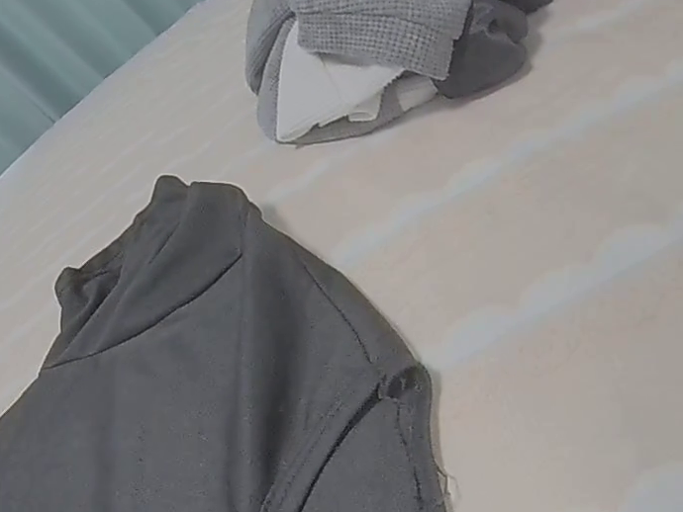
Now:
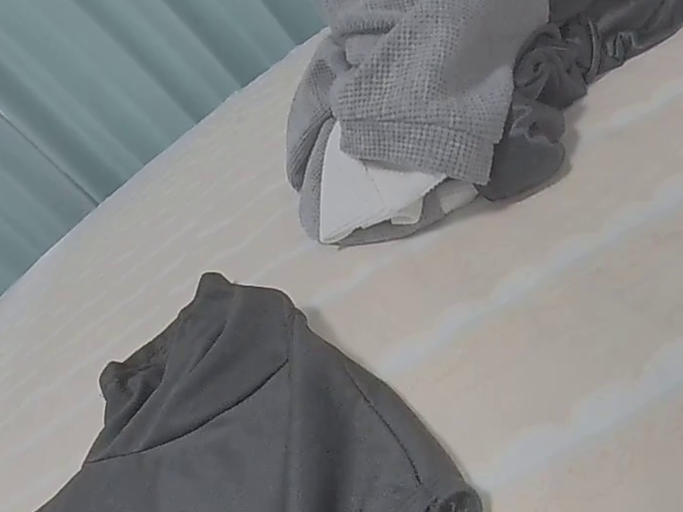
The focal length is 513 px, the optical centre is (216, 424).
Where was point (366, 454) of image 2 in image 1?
[318, 338]
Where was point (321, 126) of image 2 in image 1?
[280, 25]
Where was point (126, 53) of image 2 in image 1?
out of view
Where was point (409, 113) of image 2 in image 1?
[366, 5]
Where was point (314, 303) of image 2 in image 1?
[269, 200]
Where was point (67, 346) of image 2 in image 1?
[25, 260]
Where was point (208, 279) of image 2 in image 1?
[164, 182]
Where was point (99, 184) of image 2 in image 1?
[58, 102]
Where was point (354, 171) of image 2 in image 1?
[312, 67]
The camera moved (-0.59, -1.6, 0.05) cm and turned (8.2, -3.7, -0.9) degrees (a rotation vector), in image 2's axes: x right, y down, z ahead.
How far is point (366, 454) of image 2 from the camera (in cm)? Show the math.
Match in image 1: (318, 338)
Lens distortion: small
With the camera's turn undone = (318, 338) rotated by (-8.2, 3.7, 0.9) degrees = (352, 413)
Shift in y = 413 - 454 = -41 px
Pixels from centre = 413 - 424 = -11 px
Depth = (focal length * move down - pixels from centre * move ahead) / shift = (513 * (-1.6) - (-11) * 0.05) / (-41) = (-820.8 - (-0.55)) / (-41) = -820.25 / (-41) = 20.0 cm
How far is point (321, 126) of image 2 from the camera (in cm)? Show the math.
Match in image 1: (280, 25)
Lens distortion: too large to triangulate
Depth: about 33.1 cm
